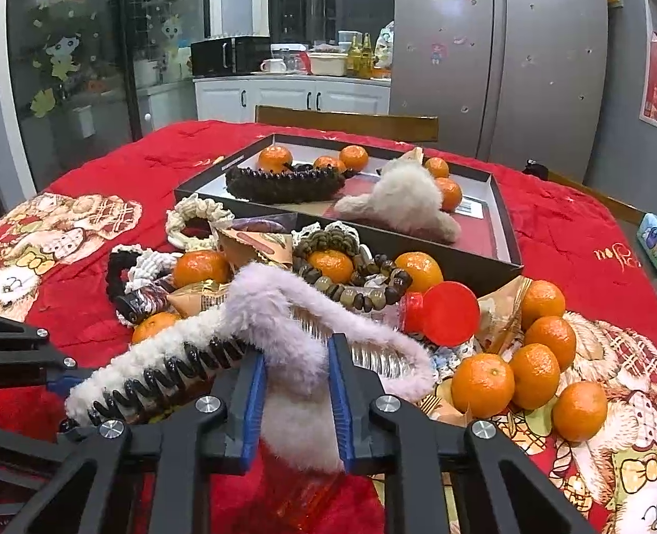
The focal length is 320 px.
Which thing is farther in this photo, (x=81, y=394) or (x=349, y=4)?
(x=349, y=4)

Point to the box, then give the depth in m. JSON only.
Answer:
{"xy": [504, 240], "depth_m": 0.268}

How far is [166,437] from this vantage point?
0.063 meters

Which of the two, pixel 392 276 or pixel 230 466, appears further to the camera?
pixel 392 276

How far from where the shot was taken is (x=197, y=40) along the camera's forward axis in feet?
5.856

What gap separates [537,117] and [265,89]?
4.882 ft

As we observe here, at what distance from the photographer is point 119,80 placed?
1347mm

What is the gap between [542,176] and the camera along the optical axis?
56.2cm

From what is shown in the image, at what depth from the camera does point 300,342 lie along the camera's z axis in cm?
11.6

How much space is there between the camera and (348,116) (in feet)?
2.670

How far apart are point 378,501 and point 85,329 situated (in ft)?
0.723

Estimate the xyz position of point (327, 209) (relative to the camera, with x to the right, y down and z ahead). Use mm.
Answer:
(-1, -58, 325)

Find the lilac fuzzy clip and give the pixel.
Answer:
(298, 323)

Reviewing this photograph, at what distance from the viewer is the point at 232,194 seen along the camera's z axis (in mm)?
308

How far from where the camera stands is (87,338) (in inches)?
6.97

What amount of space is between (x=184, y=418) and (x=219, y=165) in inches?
12.75

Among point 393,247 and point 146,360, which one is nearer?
point 146,360

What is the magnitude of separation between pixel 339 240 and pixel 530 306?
149mm

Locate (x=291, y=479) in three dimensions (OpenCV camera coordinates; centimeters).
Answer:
(-1.5, 9.9, 12.6)
